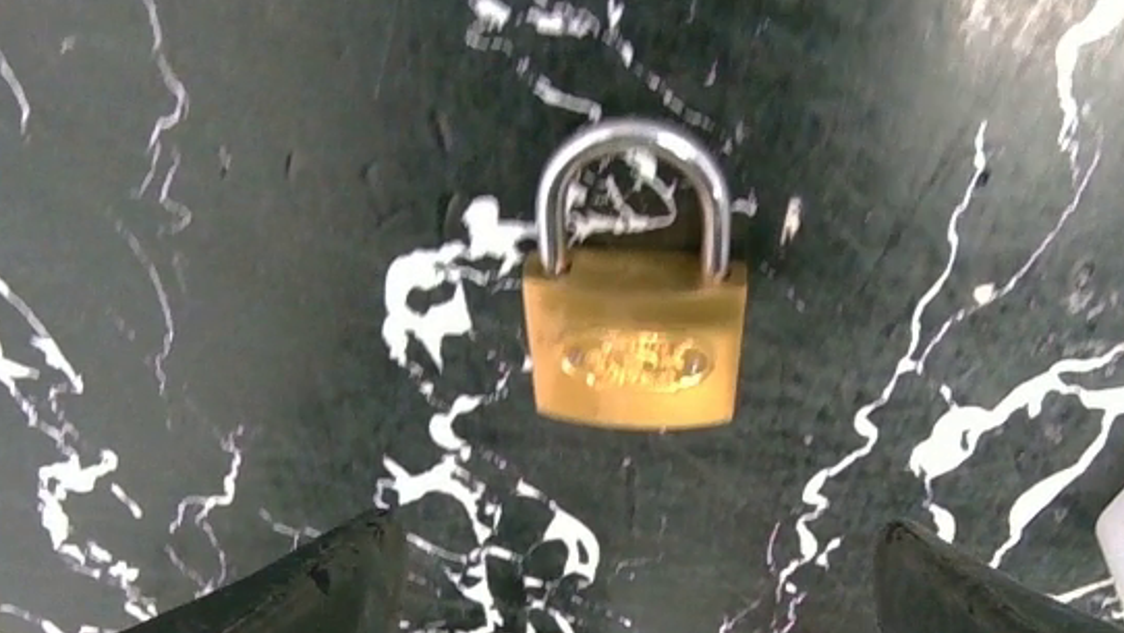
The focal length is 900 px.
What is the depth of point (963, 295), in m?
0.155
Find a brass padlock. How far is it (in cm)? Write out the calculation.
Pixel: (631, 310)
Edges: (523, 273), (745, 273)
Span in pixels = 745 - 523 = 222 px
Actual span ≈ 3.7 cm
Depth = focal length * actual span / span in pixels = 900 * 3.7 / 222 = 15.0 cm
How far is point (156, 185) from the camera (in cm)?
14.7
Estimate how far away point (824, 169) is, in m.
0.139
